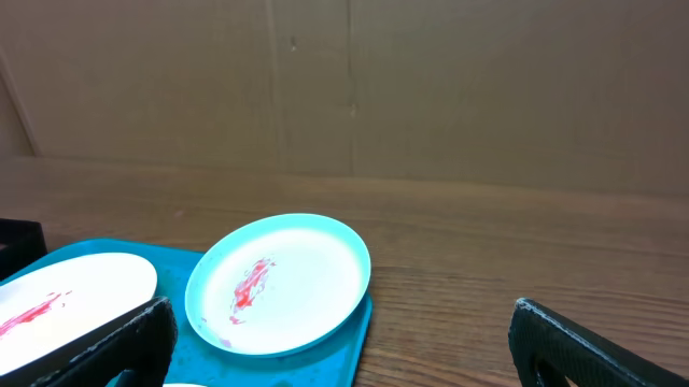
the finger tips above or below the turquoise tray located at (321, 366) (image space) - Above.
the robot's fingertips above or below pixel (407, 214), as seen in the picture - Below.
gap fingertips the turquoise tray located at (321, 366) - 9in.
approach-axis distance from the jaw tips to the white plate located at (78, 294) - 9in.
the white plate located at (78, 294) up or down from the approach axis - Down.
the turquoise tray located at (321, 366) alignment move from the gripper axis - Left 1in, then down 7in.
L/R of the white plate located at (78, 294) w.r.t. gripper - Left.
